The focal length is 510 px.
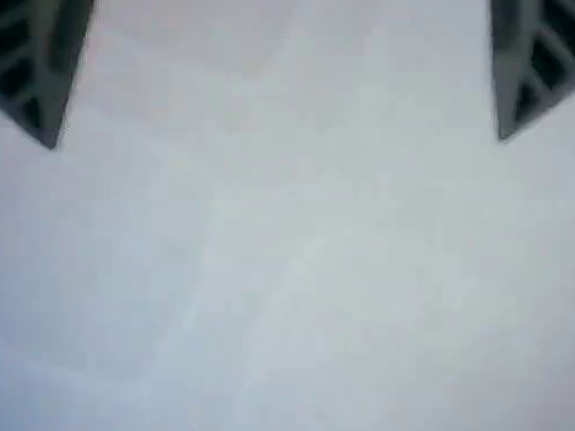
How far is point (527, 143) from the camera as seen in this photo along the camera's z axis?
0.644 ft

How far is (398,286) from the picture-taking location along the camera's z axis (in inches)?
7.86

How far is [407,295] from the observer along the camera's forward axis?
200 mm

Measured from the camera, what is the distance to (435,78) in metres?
0.193

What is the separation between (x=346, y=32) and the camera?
193 millimetres

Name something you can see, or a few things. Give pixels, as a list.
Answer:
- sheet [293,307]

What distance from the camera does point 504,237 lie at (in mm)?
200

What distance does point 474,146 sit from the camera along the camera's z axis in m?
0.196
